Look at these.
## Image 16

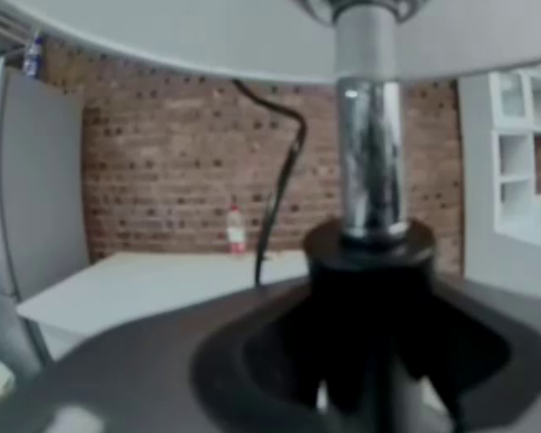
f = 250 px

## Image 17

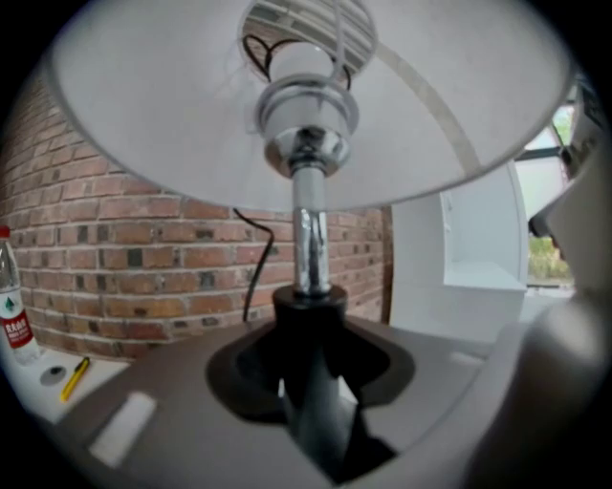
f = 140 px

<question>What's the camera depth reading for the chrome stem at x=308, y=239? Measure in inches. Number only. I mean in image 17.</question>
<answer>2.8</answer>
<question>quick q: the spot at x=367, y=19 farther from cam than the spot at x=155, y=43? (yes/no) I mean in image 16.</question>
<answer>no</answer>
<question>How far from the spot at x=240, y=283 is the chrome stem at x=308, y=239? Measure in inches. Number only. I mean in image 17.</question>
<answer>13.0</answer>
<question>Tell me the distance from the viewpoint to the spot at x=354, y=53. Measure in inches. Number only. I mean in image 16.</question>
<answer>2.2</answer>
